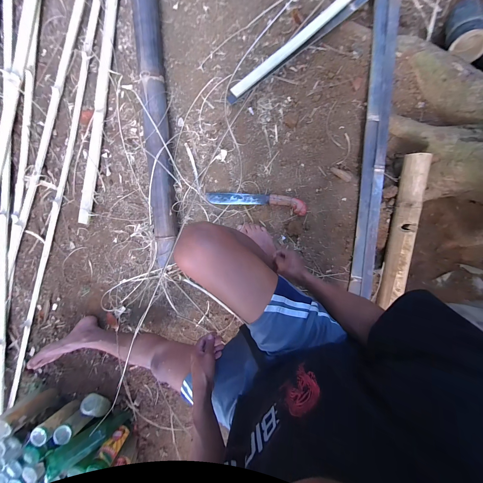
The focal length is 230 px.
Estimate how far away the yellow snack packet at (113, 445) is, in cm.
85.3
